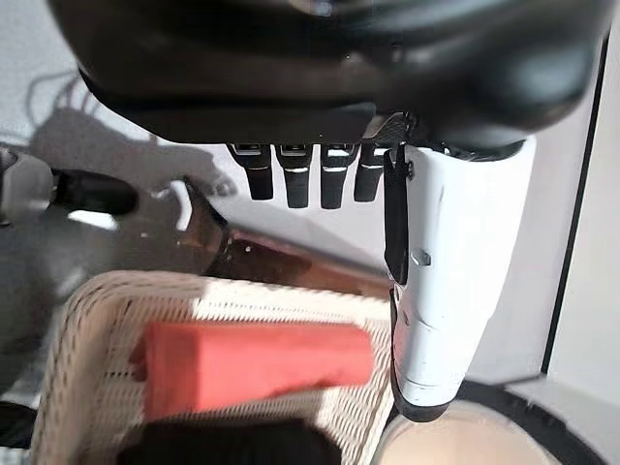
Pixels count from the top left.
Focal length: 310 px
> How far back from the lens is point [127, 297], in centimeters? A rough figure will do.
21cm
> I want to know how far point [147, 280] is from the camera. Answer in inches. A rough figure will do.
8in
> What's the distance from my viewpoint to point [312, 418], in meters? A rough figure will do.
0.36m
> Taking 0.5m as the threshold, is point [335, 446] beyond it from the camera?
no
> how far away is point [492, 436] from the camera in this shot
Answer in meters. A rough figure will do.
0.45m
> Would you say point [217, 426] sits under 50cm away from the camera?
yes
